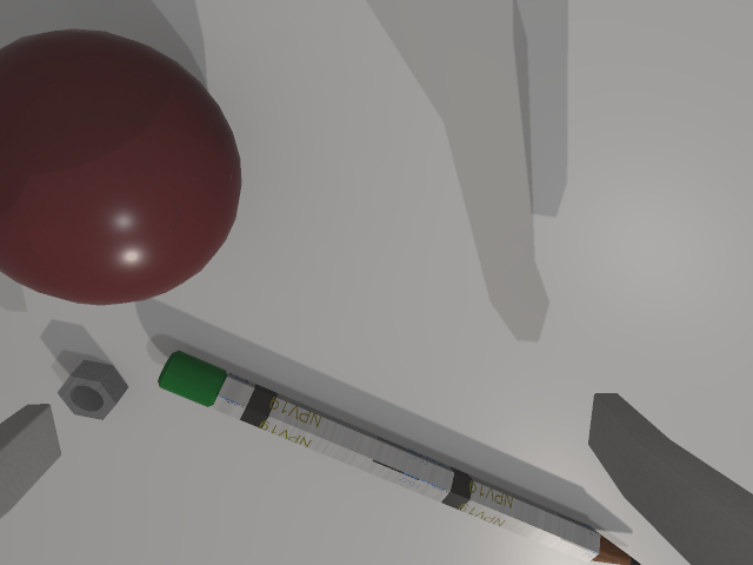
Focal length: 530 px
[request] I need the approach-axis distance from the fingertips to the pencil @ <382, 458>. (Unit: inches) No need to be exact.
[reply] 1 inch along the approach axis.
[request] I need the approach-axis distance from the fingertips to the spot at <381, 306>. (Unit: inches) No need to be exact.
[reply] 1 inch along the approach axis.
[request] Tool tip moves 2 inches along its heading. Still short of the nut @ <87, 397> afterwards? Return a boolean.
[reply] false
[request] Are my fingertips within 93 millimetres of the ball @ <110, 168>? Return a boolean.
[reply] true
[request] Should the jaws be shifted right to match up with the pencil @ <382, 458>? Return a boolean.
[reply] true
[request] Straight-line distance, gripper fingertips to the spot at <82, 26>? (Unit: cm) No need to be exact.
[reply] Distance is 9 centimetres.
